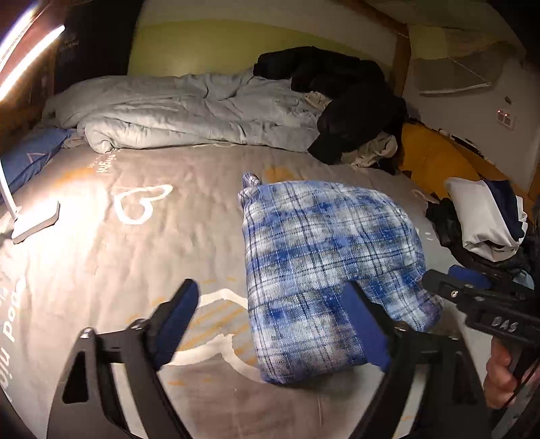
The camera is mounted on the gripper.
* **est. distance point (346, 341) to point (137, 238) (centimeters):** 28.3
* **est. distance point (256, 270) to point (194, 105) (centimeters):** 76.8
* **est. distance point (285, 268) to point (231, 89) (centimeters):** 87.1
